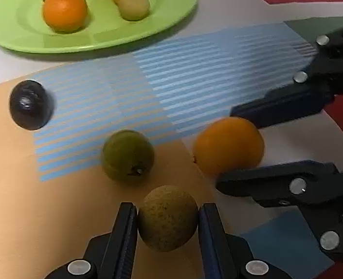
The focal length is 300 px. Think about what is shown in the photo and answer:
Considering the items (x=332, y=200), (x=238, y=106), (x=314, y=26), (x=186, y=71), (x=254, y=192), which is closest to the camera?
(x=332, y=200)

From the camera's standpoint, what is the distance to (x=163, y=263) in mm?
132

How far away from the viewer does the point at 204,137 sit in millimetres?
152

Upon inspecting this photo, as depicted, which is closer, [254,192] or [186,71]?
[254,192]

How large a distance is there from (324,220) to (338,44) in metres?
0.089

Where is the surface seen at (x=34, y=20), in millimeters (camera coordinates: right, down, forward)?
(-134, -116, 254)

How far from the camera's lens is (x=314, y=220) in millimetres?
100

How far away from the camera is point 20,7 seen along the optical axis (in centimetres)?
26.3

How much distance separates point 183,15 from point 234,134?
13.8 cm

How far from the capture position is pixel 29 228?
13.7 centimetres

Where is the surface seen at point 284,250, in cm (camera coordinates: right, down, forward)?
(5.8, 5.7, 13.7)

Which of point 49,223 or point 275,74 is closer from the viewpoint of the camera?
point 49,223

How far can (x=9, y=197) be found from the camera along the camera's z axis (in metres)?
0.148

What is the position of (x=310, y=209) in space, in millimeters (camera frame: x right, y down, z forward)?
(53, 27, 103)

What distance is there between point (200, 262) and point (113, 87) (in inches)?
5.12

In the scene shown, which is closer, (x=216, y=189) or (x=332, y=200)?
(x=332, y=200)

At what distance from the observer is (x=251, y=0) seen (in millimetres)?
306

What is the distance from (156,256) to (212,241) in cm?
5.0

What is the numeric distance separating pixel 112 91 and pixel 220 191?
0.339 ft

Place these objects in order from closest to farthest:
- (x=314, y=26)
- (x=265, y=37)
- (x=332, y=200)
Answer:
(x=332, y=200) < (x=265, y=37) < (x=314, y=26)

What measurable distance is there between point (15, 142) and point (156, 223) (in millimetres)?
113

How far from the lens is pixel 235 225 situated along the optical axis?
0.479 feet

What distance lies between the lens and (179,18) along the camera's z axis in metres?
0.233
